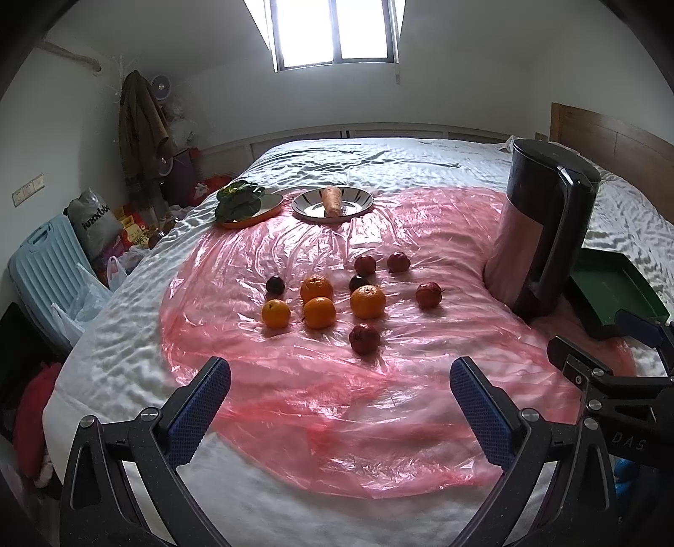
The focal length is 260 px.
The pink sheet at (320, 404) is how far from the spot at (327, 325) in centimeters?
11.6 cm.

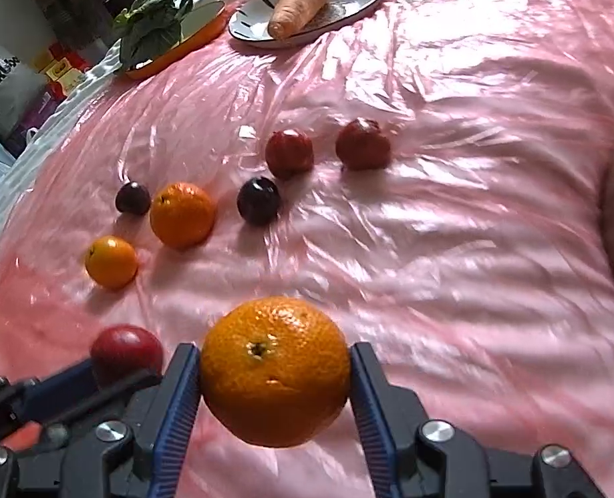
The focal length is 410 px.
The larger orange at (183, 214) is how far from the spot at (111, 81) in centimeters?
39.0 cm.

